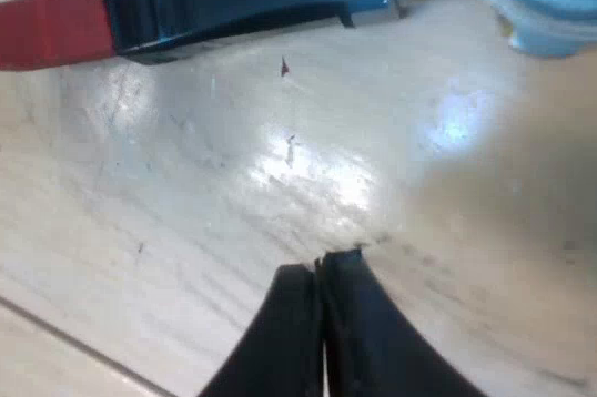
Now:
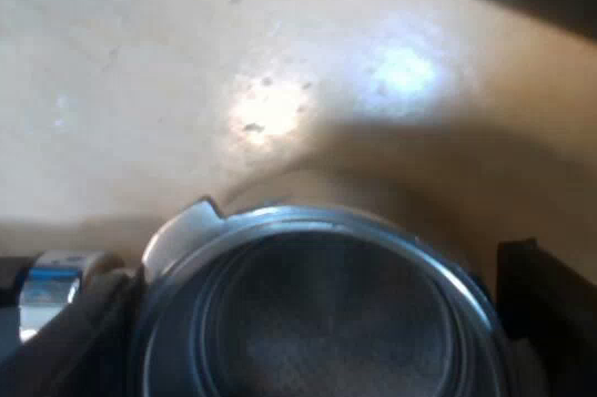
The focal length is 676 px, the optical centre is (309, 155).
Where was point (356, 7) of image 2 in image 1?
out of view
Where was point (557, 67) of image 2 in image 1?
out of view
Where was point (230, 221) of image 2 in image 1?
out of view
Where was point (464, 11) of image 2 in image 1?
out of view
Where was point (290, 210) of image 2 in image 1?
out of view
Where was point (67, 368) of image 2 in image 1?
on the gripper
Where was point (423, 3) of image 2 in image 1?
out of view
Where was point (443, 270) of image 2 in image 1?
out of view
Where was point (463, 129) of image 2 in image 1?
out of view
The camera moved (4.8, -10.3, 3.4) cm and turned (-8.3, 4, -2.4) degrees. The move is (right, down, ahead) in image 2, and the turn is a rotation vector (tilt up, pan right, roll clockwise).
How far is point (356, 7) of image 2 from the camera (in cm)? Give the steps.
Same point in image 1: out of view, so can't triangulate
Depth by eye ~ 12.5 cm
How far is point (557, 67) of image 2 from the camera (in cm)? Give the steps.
Same point in image 1: out of view, so can't triangulate
Depth by eye ~ 11.9 cm
